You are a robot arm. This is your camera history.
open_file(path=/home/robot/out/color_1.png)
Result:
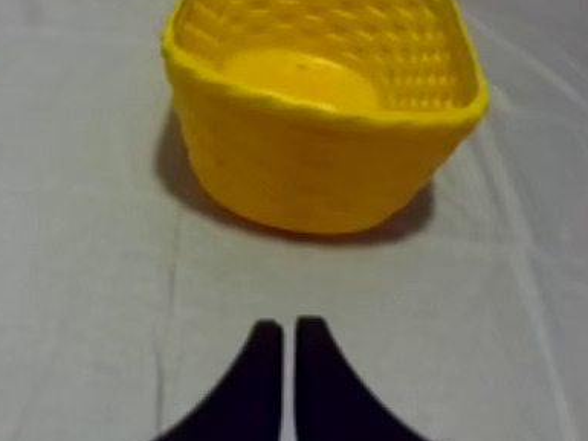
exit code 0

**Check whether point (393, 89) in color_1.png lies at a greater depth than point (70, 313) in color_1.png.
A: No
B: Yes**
B: Yes

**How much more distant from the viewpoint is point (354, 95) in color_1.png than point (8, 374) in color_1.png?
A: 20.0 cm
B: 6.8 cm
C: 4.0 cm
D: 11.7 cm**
A: 20.0 cm

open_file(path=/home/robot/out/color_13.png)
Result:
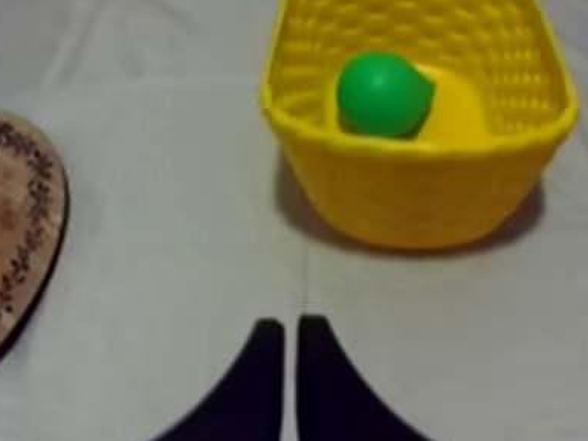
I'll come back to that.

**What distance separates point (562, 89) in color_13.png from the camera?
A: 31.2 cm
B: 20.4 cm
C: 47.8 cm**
A: 31.2 cm

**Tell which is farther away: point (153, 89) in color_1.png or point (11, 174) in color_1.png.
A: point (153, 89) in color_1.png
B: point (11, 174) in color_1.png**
A: point (153, 89) in color_1.png

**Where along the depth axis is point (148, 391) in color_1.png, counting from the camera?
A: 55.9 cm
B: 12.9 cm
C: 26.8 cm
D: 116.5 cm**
C: 26.8 cm

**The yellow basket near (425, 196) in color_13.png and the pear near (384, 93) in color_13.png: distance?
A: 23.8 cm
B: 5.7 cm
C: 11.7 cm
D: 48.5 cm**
C: 11.7 cm

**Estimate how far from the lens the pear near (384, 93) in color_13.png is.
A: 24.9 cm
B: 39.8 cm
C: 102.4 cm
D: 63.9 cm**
B: 39.8 cm

